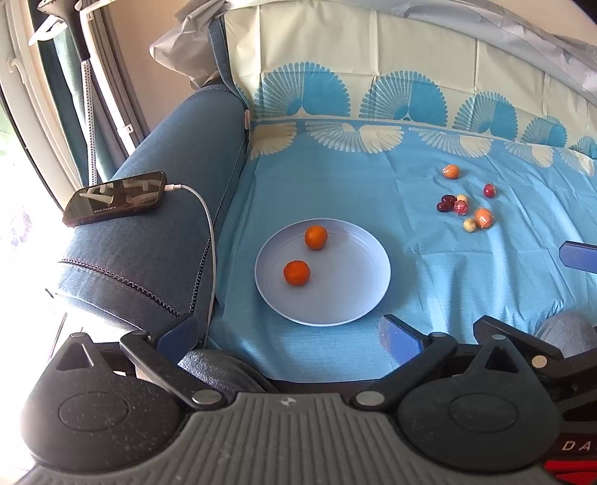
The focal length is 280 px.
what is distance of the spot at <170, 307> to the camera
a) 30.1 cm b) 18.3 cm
a) 30.1 cm
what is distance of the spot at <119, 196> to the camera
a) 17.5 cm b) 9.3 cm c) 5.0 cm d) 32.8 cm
d) 32.8 cm
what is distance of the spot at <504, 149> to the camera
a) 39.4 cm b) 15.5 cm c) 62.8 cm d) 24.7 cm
c) 62.8 cm
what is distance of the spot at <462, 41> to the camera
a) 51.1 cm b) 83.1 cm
a) 51.1 cm
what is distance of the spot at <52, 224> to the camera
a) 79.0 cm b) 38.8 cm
a) 79.0 cm
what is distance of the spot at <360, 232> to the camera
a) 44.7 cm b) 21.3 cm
a) 44.7 cm
